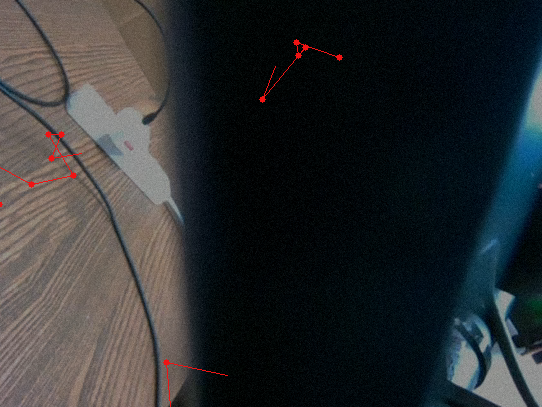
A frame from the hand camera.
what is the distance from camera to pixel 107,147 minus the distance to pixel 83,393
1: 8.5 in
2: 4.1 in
1
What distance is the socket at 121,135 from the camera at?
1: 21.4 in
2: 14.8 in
1
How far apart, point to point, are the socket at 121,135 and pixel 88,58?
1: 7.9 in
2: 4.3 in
1
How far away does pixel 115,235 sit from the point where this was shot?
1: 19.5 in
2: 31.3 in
1
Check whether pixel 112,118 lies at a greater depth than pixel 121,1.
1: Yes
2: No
2
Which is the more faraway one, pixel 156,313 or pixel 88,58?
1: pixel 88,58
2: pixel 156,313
1
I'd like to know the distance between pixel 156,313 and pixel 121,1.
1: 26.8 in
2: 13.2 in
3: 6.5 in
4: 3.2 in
1
